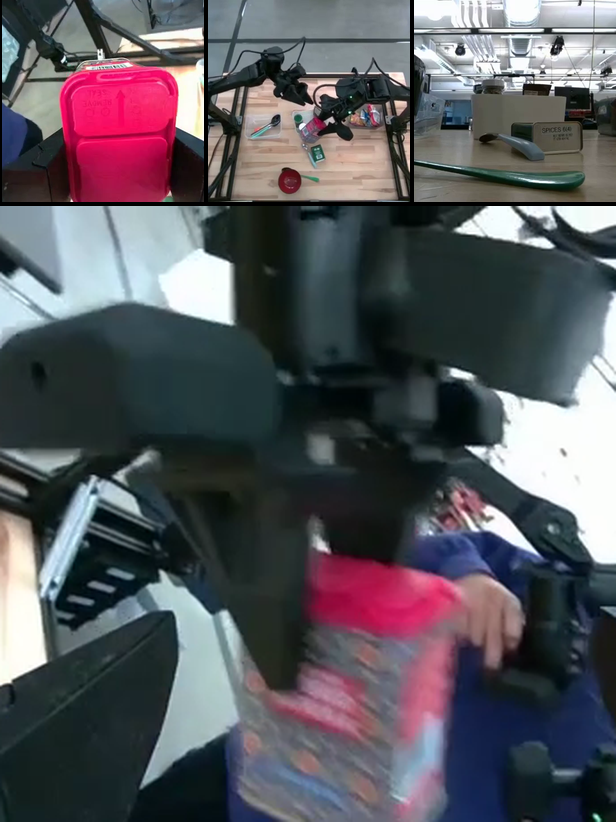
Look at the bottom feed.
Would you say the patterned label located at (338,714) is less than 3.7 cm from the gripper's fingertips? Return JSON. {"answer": false}
